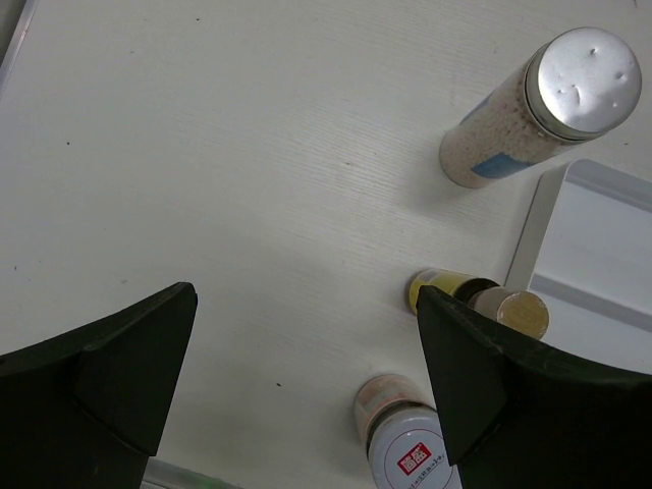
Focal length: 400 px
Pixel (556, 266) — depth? 13.7 in
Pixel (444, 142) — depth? 13.4 in
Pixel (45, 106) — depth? 13.5 in
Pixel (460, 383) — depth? 4.0 in
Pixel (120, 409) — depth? 3.8 in
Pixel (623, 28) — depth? 14.2 in
